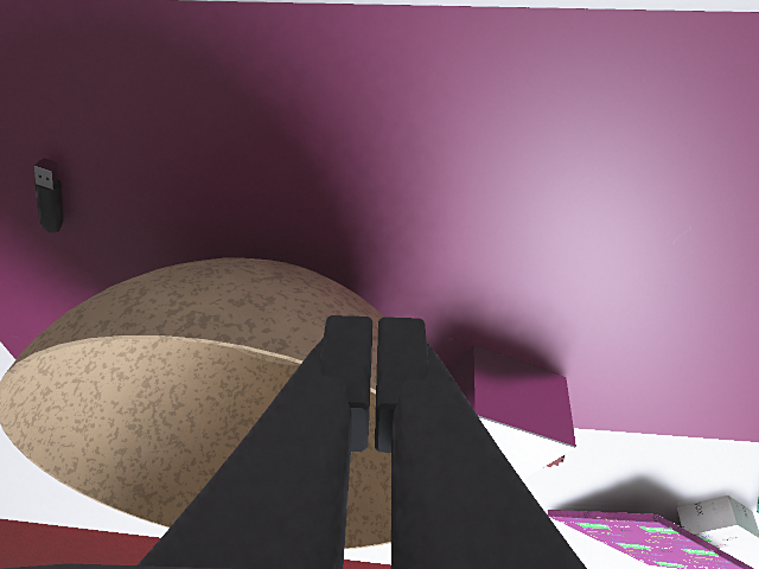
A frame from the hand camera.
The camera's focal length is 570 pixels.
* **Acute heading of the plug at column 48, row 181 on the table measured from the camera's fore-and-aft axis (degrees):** 16°
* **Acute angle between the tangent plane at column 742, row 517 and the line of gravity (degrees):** 0°
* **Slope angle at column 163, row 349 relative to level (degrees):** 46°
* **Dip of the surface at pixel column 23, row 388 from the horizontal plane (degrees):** 78°
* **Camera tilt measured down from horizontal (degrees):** 42°
